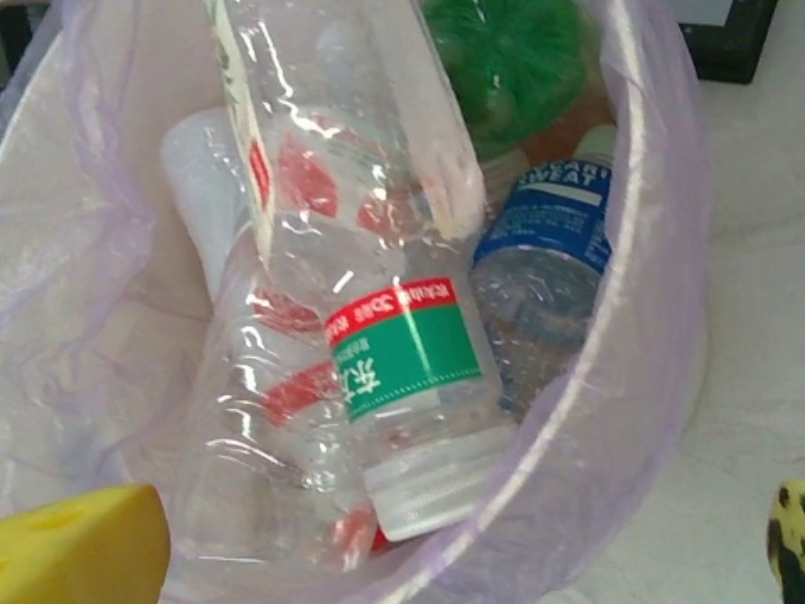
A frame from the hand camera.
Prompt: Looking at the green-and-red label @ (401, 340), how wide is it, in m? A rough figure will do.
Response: 0.03 m

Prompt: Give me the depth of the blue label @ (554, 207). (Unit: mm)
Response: 234 mm

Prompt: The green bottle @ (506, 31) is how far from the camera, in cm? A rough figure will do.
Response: 21 cm

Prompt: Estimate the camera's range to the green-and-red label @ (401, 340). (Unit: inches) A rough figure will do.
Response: 6 in

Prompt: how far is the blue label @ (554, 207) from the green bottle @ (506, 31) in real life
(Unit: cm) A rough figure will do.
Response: 6 cm

